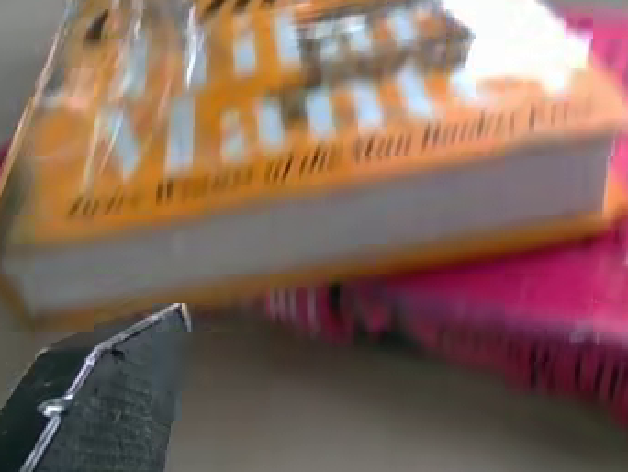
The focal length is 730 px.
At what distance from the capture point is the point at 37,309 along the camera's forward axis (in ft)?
0.533

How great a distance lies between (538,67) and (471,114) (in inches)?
0.90

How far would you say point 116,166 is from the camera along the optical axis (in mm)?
163

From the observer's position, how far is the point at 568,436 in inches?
5.81

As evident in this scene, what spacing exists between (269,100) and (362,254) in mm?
45

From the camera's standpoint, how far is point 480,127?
146mm

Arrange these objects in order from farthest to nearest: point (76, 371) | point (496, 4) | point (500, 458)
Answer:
point (496, 4)
point (500, 458)
point (76, 371)

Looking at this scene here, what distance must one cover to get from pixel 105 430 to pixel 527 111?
0.353ft

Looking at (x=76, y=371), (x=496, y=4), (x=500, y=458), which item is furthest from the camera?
(x=496, y=4)

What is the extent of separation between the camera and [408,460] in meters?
0.151

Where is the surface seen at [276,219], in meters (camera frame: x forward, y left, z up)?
(0.149, 0.007, 0.003)

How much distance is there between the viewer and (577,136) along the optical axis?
0.140m

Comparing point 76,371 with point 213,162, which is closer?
point 76,371

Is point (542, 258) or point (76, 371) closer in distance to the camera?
point (76, 371)

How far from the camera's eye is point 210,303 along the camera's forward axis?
16.4 centimetres

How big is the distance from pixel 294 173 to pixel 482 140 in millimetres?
39

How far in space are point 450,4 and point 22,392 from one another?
0.506ft

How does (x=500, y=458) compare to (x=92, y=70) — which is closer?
(x=500, y=458)

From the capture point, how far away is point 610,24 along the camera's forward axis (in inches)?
8.68

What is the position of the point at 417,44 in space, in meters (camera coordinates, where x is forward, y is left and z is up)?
(0.177, -0.026, 0.047)

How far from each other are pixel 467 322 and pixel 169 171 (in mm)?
71

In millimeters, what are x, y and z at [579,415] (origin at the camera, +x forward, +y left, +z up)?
(150, -57, -39)

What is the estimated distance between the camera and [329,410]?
0.164 m
